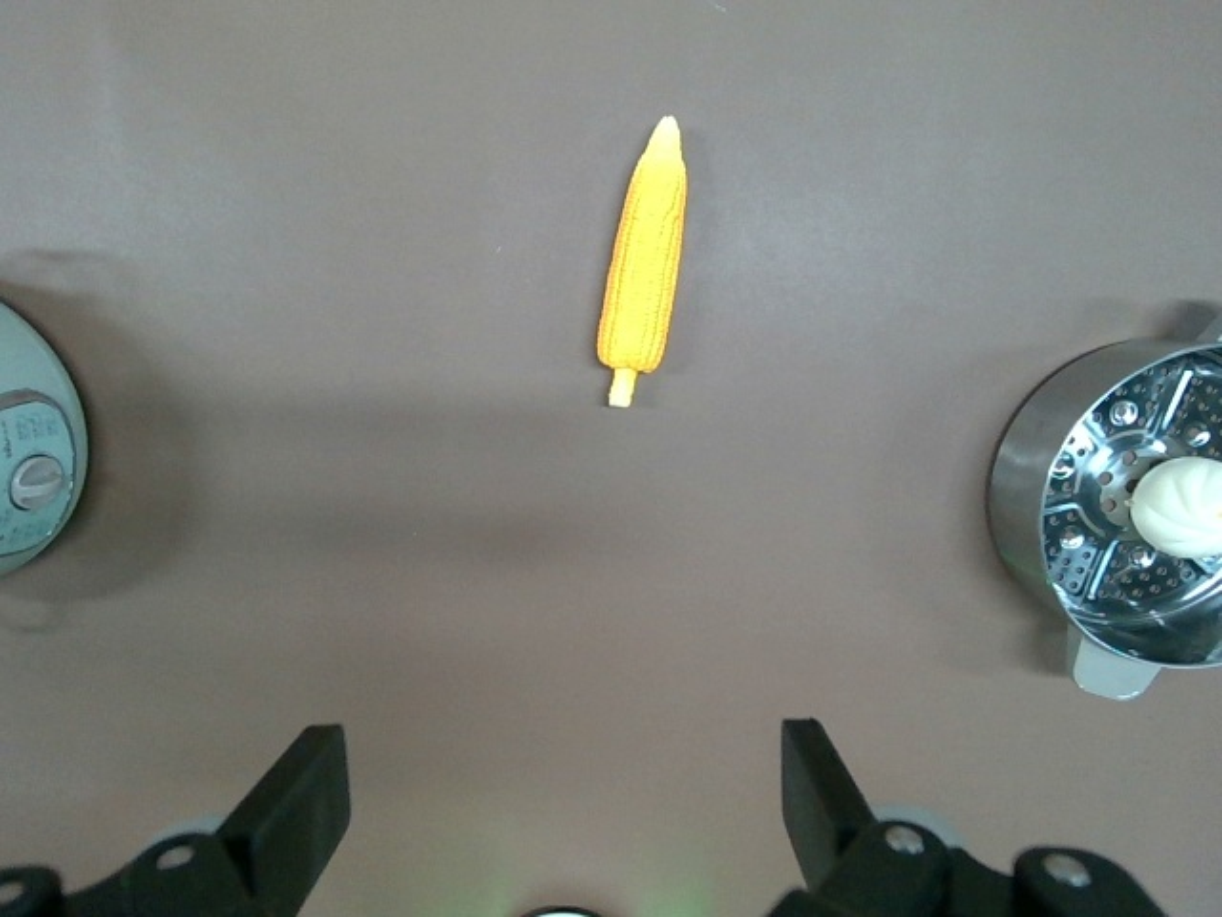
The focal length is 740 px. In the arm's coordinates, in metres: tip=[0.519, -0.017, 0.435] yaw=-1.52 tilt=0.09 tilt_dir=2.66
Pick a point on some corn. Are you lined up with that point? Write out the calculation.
Corn: at (642, 276)
Spot straight below the gripper: (621, 430)
Gap right in the image ≈ 0.017 m
Gap up in the image ≈ 0.118 m
Image right, in the arm's axes = (cos(yaw), sin(yaw)) = (cos(-1.52), sin(-1.52)) = (0.051, -0.999)
Image up, in the arm's axes = (-sin(yaw), cos(yaw)) = (0.999, 0.051)
Move = gap right * image right + gap up * image up = 0.017 * (0.051, -0.999) + 0.118 * (0.999, 0.051) = (0.119, -0.011) m
New position = tip + move = (0.519, -0.017) + (0.119, -0.011) = (0.638, -0.028) m
Distance to move = sqrt(0.119^2 + (-0.011)^2) = 0.120 m
Lined up (within 0.02 m)? 0.120 >= 0.02, so no
